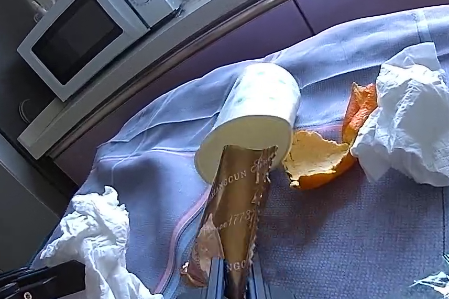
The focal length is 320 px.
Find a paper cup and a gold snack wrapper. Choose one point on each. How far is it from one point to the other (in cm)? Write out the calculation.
Paper cup: at (256, 116), depth ≈ 17.7 cm
Gold snack wrapper: at (236, 199), depth ≈ 12.1 cm
Difference in the image plane ≈ 4.6 cm
Depth difference = 17.7 - 12.1 = 5.6 cm
Straight-line distance = sqrt(difference in the image plane^2 + depth difference^2) = sqrt(4.6^2 + 5.6^2) = 7.2 cm
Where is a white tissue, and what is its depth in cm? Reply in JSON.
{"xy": [405, 135], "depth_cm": 13.3}
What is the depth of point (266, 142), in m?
0.185
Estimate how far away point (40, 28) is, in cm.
72.6
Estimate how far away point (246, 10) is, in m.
0.559
